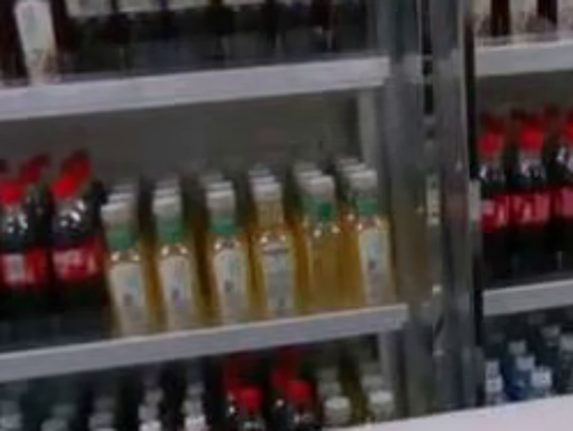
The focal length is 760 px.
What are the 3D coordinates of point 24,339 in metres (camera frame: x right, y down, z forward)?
(-0.375, 0.180, 1.095)

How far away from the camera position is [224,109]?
54.95 inches

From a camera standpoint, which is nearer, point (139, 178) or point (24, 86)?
point (24, 86)

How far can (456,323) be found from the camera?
1032 mm

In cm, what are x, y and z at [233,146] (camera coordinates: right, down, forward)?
(-9.4, -12.1, 140.8)

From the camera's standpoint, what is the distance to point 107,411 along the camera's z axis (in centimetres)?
124.2

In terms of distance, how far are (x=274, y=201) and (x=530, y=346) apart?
1.831ft

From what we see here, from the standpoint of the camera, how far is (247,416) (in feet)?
3.719

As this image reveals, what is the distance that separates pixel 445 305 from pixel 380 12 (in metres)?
0.422

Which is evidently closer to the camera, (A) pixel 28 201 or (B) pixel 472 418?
(B) pixel 472 418

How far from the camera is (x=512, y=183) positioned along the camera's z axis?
1.157 metres

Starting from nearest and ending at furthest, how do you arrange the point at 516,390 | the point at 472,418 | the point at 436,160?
the point at 472,418, the point at 436,160, the point at 516,390

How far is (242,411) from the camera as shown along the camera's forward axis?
1136 millimetres

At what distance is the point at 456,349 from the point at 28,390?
0.730 metres

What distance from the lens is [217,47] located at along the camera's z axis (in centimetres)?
110.0

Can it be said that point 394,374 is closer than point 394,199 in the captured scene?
No

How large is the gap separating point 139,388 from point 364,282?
1.483ft

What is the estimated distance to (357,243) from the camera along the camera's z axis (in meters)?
1.124

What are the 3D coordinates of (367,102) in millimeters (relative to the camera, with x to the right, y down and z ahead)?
(149, -202, 1412)

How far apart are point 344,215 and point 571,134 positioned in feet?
1.219

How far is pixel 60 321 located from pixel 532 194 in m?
0.725

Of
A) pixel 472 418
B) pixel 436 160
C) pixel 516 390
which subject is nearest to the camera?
pixel 472 418

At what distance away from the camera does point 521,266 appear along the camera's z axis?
1.175 metres
